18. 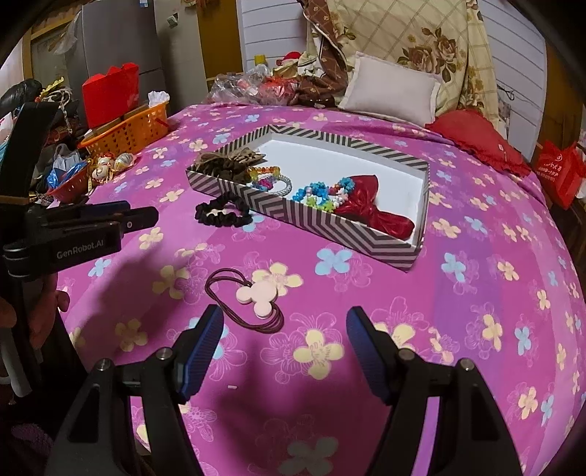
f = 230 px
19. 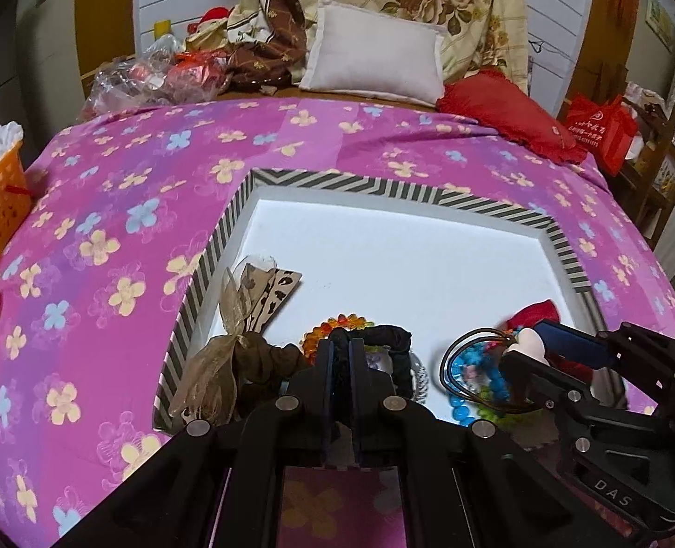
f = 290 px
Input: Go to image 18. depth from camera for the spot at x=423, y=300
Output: Roughly 17.7 cm
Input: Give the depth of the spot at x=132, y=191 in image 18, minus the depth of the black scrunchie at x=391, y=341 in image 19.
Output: 21.6 cm
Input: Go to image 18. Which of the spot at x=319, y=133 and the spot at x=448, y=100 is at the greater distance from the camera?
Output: The spot at x=448, y=100
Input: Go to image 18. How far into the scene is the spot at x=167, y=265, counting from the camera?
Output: Roughly 22.6 cm
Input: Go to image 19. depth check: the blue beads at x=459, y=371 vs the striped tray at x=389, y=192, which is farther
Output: The striped tray
